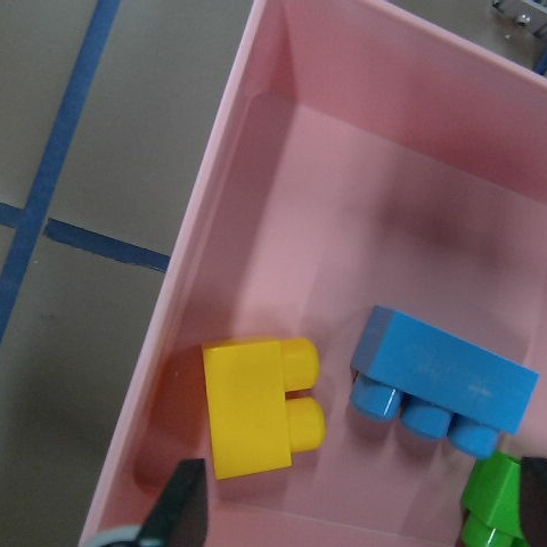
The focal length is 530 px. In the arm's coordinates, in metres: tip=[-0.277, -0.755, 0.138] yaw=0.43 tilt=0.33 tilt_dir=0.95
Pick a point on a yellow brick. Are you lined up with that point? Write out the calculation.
Yellow brick: pixel (252, 411)
Going straight down, the gripper lands at: (289, 399)
Gap right in the picture ≈ -0.020 m
Gap up in the picture ≈ -0.003 m
Picture right, in the arm's axes = (cos(yaw), sin(yaw)) = (cos(0.43), sin(0.43)) = (0.909, 0.417)
Picture up, in the arm's axes = (-sin(yaw), cos(yaw)) = (-0.417, 0.909)
Move = gap right × picture right + gap up × picture up = -0.020 × (0.909, 0.417) + (-0.003) × (-0.417, 0.909) = (-0.017, -0.011) m
Target = tip + move = (-0.277, -0.755) + (-0.017, -0.011) = (-0.294, -0.766) m
Length of the move = √((-0.017)² + (-0.011)²) = 0.02025 m
Lined up (within 0.02 m)? 0.02025 ≥ 0.02, so no
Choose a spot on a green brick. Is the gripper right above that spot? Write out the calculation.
Green brick: pixel (505, 496)
Going straight down, the gripper lands at: (289, 399)
Gap right in the picture ≈ 0.120 m
Gap up in the picture ≈ -0.060 m
Picture right, in the arm's axes = (cos(yaw), sin(yaw)) = (cos(0.43), sin(0.43)) = (0.909, 0.417)
Picture up, in the arm's axes = (-sin(yaw), cos(yaw)) = (-0.417, 0.909)
Move = gap right × picture right + gap up × picture up = 0.120 × (0.909, 0.417) + (-0.060) × (-0.417, 0.909) = (0.134, -0.005) m
Target = tip + move = (-0.277, -0.755) + (0.134, -0.005) = (-0.143, -0.760) m
Length of the move = √(0.134² + (-0.005)²) = 0.134 m
Lined up (within 0.02 m)? 0.134 ≥ 0.02, so no
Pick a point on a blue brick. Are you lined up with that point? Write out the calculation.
Blue brick: pixel (448, 382)
Going straight down, the gripper lands at: (289, 399)
Gap right in the picture ≈ 0.084 m
Gap up in the picture ≈ 0.006 m
Picture right, in the arm's axes = (cos(yaw), sin(yaw)) = (cos(0.43), sin(0.43)) = (0.909, 0.417)
Picture up, in the arm's axes = (-sin(yaw), cos(yaw)) = (-0.417, 0.909)
Move = gap right × picture right + gap up × picture up = 0.084 × (0.909, 0.417) + 0.006 × (-0.417, 0.909) = (0.074, 0.040) m
Target = tip + move = (-0.277, -0.755) + (0.074, 0.040) = (-0.203, -0.715) m
Length of the move = √(0.074² + 0.040²) = 0.084 m
Lined up (within 0.02 m)? 0.084 ≥ 0.02, so no
